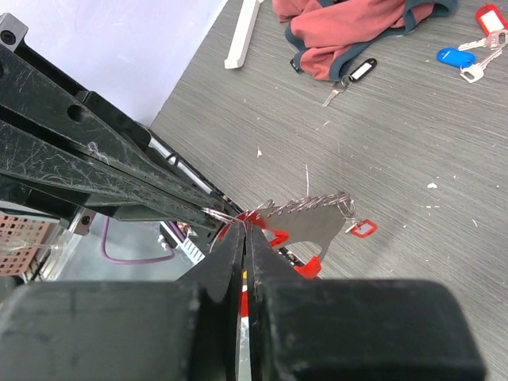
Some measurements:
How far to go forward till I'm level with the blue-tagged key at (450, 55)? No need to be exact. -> About 13 in.
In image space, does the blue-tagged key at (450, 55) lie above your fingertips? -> Yes.
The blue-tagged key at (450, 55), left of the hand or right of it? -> Right.
